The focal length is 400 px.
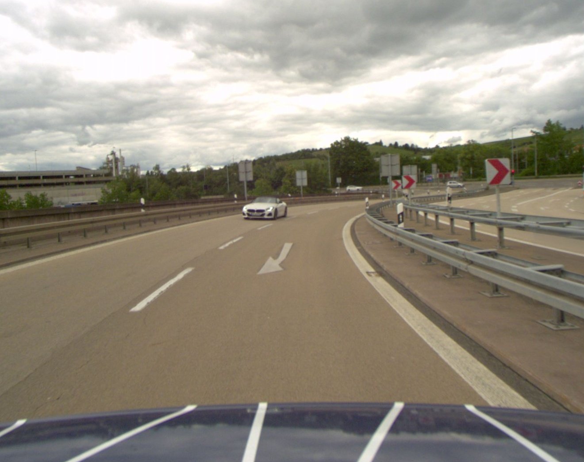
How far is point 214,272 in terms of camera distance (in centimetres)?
851

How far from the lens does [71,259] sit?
995 cm

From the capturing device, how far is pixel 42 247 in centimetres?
1140

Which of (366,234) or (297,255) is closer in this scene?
(297,255)

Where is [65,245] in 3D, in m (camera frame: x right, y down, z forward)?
(-6.94, 0.45, 11.83)

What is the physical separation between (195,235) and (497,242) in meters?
10.1

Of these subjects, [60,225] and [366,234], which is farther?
[366,234]

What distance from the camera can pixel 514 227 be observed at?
24.9ft

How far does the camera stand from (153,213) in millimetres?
16949

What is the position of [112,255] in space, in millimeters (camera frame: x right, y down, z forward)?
(-4925, 648, 10637)

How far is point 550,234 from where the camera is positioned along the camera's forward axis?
6516 mm

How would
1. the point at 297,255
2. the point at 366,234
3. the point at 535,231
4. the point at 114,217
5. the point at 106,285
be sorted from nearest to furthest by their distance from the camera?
the point at 535,231
the point at 106,285
the point at 297,255
the point at 366,234
the point at 114,217

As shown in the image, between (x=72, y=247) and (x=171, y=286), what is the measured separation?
20.0 feet

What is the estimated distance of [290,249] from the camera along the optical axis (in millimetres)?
11805

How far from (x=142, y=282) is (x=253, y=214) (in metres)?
14.2

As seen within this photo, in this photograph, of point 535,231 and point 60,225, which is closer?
point 535,231

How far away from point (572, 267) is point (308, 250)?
626 cm

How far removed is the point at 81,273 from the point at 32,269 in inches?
50.8

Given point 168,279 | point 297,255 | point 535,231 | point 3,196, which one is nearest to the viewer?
point 535,231

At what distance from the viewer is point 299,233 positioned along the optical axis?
15967mm

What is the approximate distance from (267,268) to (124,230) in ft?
29.7

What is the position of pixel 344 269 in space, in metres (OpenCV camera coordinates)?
(1.07, 0.80, 8.85)

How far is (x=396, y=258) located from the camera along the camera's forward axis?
384 inches
